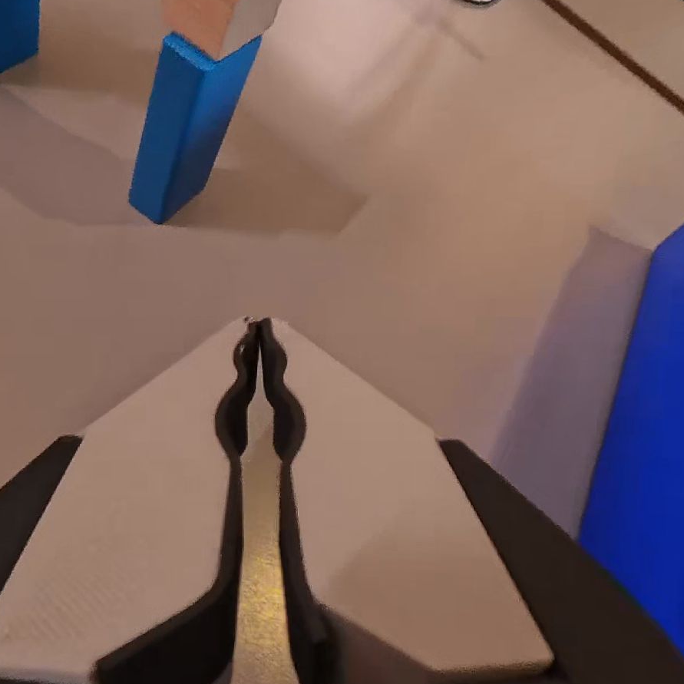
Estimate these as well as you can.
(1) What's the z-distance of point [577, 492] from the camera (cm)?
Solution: 22.9 centimetres.
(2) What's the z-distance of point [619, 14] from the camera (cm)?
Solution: 48.3 centimetres.
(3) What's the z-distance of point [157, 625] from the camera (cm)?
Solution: 6.3 centimetres.
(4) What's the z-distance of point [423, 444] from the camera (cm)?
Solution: 9.7 centimetres.
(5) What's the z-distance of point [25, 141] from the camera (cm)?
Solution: 19.8 centimetres.
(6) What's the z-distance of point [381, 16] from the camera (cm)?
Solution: 34.0 centimetres.
